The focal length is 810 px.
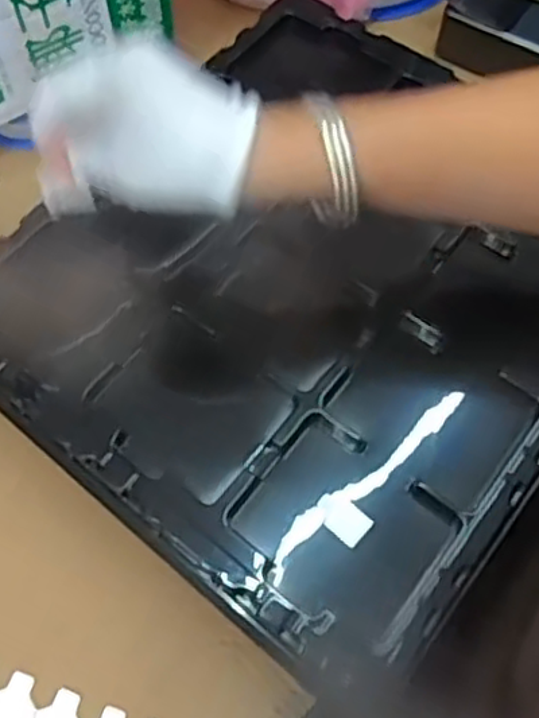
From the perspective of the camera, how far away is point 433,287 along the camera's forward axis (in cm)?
53.0

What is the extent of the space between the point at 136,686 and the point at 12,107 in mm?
402

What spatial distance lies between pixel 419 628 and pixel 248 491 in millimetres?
107

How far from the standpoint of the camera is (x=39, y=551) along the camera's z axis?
1.557 ft

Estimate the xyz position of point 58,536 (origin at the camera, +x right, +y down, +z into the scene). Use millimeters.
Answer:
(-123, 103, 480)

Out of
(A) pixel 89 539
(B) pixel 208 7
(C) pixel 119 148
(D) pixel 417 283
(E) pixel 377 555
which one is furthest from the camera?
(B) pixel 208 7

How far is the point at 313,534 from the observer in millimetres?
434

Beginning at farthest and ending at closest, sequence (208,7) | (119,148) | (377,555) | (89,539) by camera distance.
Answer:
(208,7) → (89,539) → (377,555) → (119,148)

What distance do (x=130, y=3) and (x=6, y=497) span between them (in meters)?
0.36

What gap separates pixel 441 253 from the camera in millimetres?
513

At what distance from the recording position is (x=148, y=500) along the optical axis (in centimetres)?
43.6

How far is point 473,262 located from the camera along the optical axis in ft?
1.73

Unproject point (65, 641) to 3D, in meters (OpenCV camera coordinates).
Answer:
(-0.111, 0.152, 0.452)

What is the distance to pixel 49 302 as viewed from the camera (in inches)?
19.45

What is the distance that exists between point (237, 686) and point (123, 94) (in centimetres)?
32.1

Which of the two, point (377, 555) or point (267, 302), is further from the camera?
point (267, 302)

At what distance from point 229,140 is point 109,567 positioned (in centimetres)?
25.2

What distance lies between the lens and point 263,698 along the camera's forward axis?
1.525 ft

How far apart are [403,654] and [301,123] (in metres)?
0.26

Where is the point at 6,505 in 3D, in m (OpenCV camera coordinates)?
(-0.157, 0.087, 0.487)

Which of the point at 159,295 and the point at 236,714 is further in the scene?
the point at 159,295

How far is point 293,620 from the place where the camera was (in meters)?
0.41
